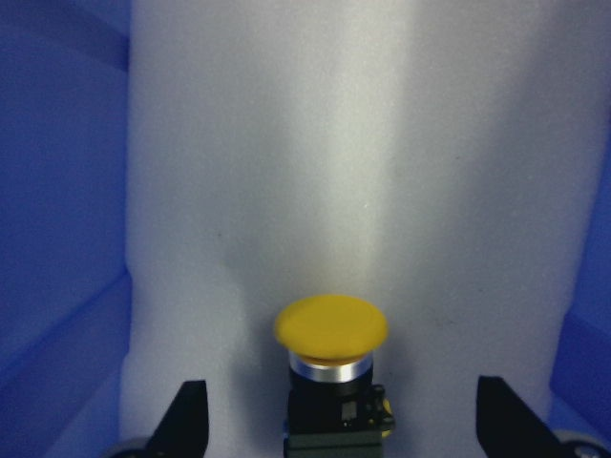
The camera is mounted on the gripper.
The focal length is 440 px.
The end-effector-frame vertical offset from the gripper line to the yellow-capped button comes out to 0.9 inches up.
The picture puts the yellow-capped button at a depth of 6.0 inches.
